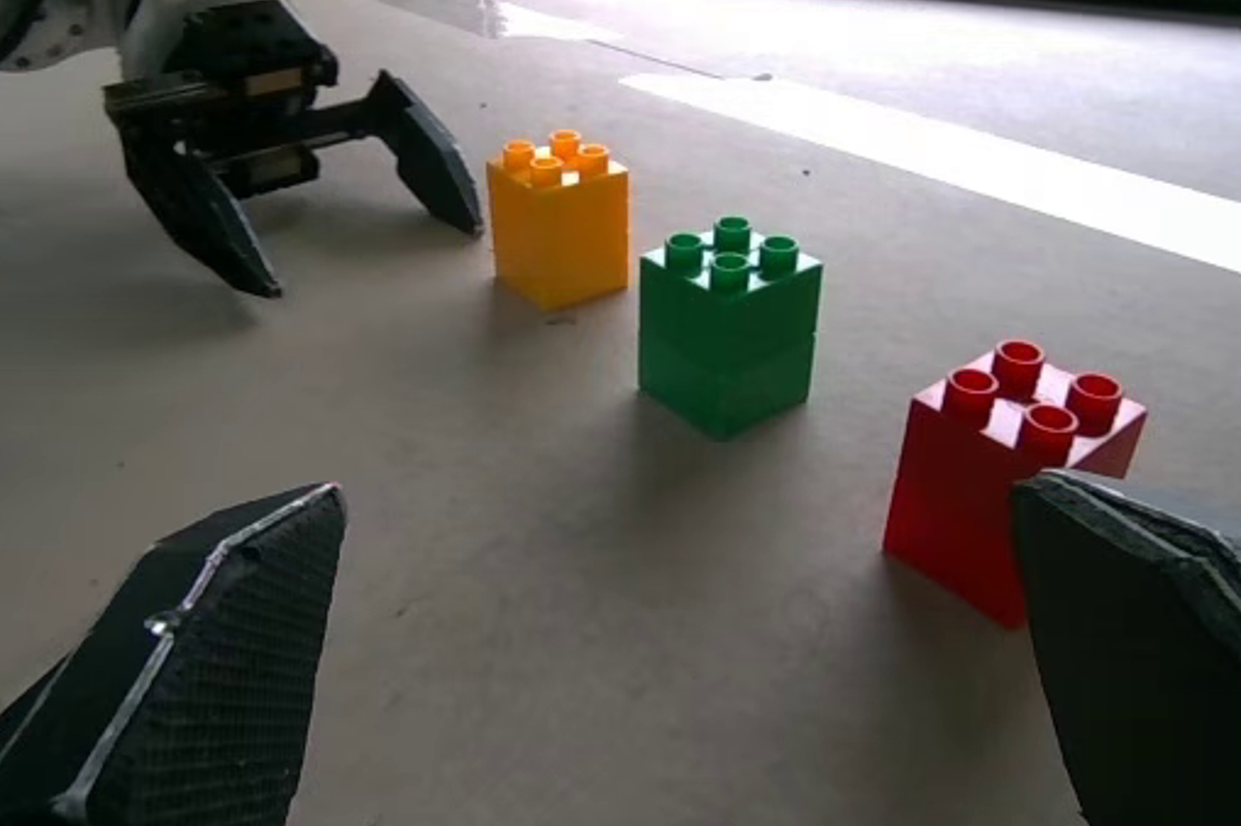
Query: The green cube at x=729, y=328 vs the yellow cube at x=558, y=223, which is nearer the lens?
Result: The green cube.
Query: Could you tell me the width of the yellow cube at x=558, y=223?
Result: Something like 1.7 inches.
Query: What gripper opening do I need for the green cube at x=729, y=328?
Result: Something like 1.7 inches.
